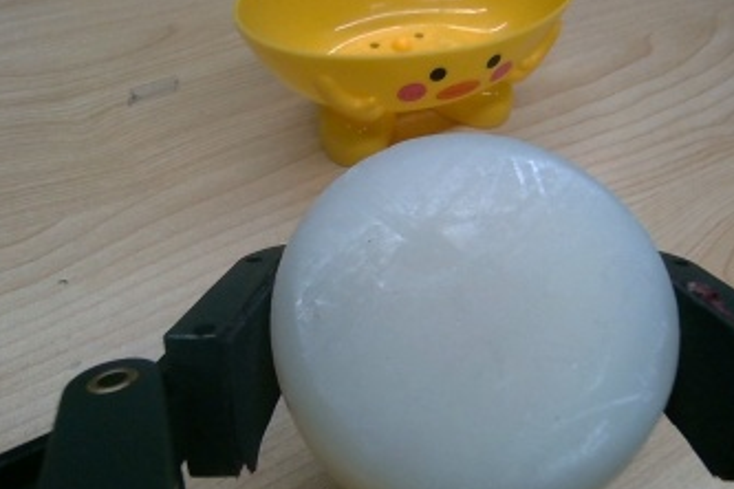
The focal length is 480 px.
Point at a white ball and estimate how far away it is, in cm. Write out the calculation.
Location: (475, 316)
Opposite edges: (272, 323), (675, 323)
Apparent size = 675 - 272 = 403 px
Physical size ~ 5.9 cm
Depth = focal length * physical size / apparent size = 480 * 5.9 / 403 = 7.0 cm
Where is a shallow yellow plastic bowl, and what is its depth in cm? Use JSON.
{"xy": [382, 40], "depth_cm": 20.0}
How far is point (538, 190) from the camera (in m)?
0.073
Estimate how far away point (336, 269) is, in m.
0.068
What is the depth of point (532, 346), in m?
0.065
